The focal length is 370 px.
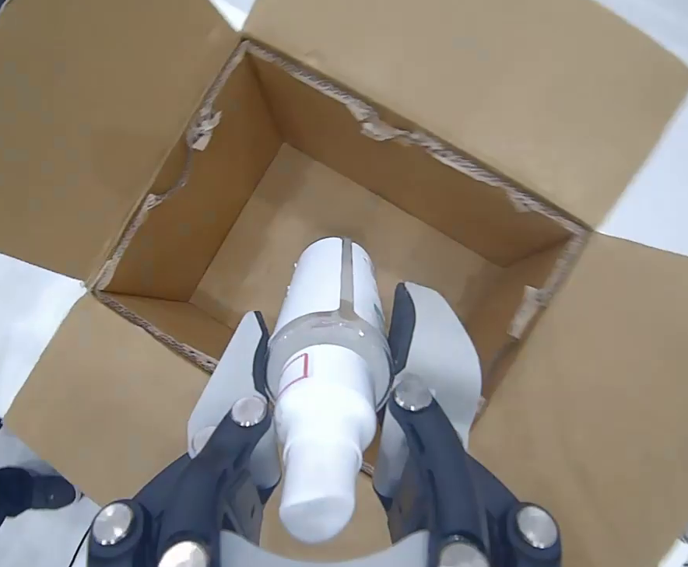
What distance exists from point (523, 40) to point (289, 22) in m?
0.17

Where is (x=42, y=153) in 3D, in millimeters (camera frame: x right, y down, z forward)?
(-195, -83, 237)

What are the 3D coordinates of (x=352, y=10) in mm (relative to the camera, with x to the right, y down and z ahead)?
(7, -198, 271)

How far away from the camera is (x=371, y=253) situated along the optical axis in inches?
16.68

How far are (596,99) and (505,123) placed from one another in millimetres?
61

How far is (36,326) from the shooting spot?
0.45 metres

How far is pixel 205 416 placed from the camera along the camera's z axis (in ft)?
0.29

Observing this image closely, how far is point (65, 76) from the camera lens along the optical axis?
0.23 metres

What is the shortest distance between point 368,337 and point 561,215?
0.23 m

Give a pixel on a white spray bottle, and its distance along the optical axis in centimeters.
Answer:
(321, 370), 9.7 centimeters

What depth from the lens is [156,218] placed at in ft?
1.04

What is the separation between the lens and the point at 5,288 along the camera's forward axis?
453 mm

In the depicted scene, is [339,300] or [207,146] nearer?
[339,300]

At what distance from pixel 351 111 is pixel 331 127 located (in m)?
0.05

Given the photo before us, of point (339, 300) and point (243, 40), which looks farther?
point (243, 40)

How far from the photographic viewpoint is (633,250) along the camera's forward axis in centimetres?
24.5

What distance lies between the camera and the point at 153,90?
272mm

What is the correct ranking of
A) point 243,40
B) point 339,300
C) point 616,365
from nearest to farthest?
point 339,300
point 616,365
point 243,40
